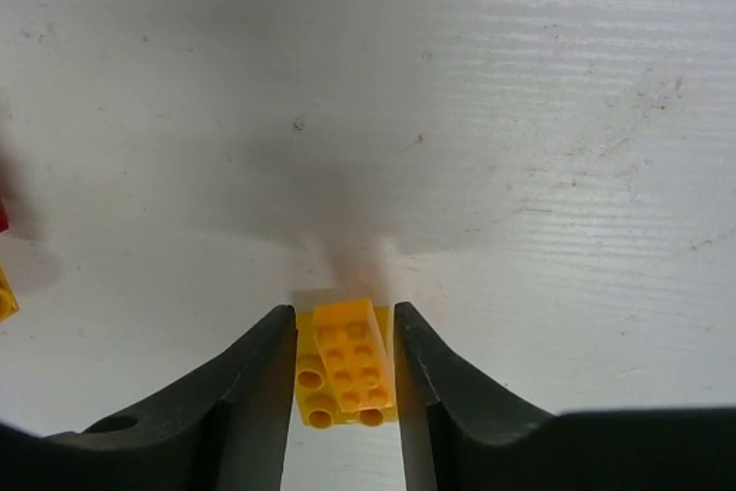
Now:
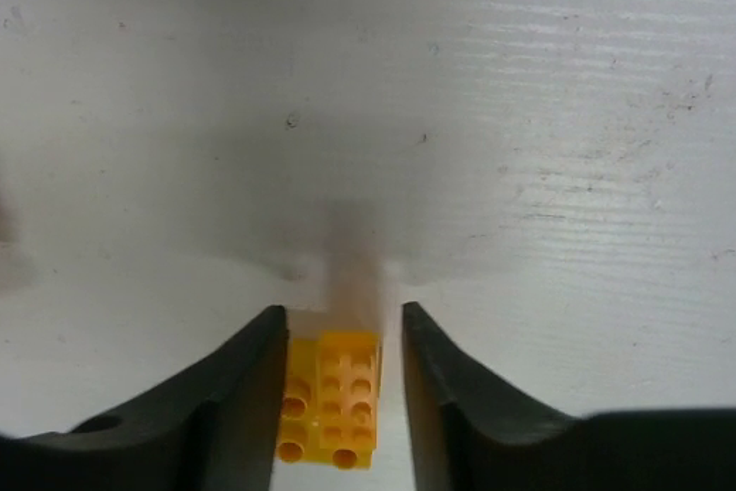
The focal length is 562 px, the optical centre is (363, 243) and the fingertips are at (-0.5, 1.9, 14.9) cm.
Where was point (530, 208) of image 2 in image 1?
[519, 203]
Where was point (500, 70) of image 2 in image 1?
[487, 75]
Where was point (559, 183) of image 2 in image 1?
[546, 179]
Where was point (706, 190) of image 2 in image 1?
[682, 184]
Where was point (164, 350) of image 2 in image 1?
[179, 344]
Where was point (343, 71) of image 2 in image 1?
[345, 78]
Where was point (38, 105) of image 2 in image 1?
[68, 112]
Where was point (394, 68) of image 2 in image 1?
[391, 75]
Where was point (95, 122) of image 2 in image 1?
[119, 127]
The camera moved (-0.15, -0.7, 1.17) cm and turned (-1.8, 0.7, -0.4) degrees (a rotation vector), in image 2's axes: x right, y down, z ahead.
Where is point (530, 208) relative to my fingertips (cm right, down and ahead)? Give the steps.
Same point in image 1: (519, 203)
Lens distortion: small
Without the rotation = (519, 203) rotated by (1.8, -0.7, 0.4) degrees = (512, 186)
Shift in y = 186 - 208 = -22 px
Pixels from centre = 186 - 243 = -57 px
Depth = (focal length * move down - pixels from centre * move ahead) / shift = (562 * (-0.7) - (-57) * 1.17) / (-22) = (-393.4 - (-66.69)) / (-22) = -326.71 / (-22) = 14.9 cm
Right of the camera = (x - centre x) * depth / focal length = (530 - 363) * 14.9 / 562 = 4.4 cm
Down from the camera = (y - centre y) * depth / focal length = (208 - 243) * 14.9 / 562 = -0.9 cm
From the fingertips = (right, down, depth) - fingertips = (4.4, -0.9, 14.9) - (-0.5, 1.9, 14.9) = (4.9, -2.8, 0.0) cm
If I closed now, would that point be between the fingertips? no
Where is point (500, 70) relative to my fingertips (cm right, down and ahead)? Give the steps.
Same point in image 1: (487, 75)
Lens distortion: small
Without the rotation = (487, 75) rotated by (1.8, -0.7, 0.4) degrees = (482, 57)
Shift in x = 482 - 500 = -18 px
Pixels from centre = 482 - 363 = 119 px
Depth = (focal length * move right - pixels from centre * move ahead) / shift = (562 * (-0.15) - 119 * 1.17) / (-18) = (-84.3 - 139.23) / (-18) = -223.53 / (-18) = 12.4 cm
Right of the camera = (x - centre x) * depth / focal length = (500 - 363) * 12.4 / 562 = 3.0 cm
Down from the camera = (y - centre y) * depth / focal length = (70 - 243) * 12.4 / 562 = -3.8 cm
From the fingertips = (right, down, depth) - fingertips = (3.0, -3.8, 12.4) - (-0.5, 1.9, 14.9) = (3.5, -5.7, -2.5) cm
If I closed now, would that point be between the fingertips? no
